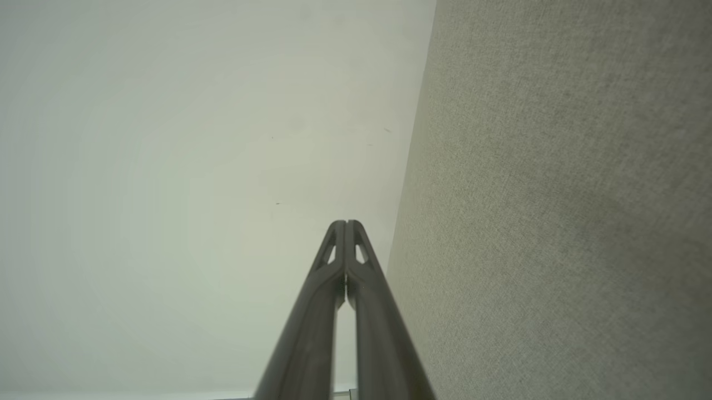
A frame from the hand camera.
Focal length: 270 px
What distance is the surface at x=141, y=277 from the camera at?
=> 0.603 m.
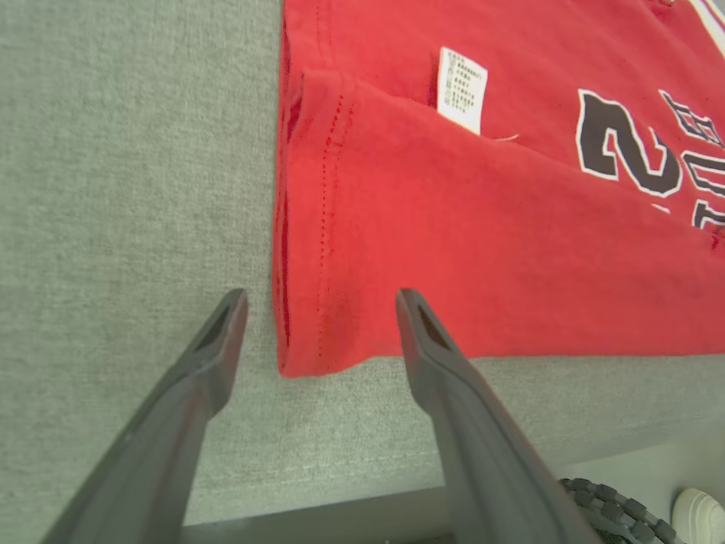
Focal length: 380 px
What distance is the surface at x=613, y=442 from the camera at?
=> 0.214 m.
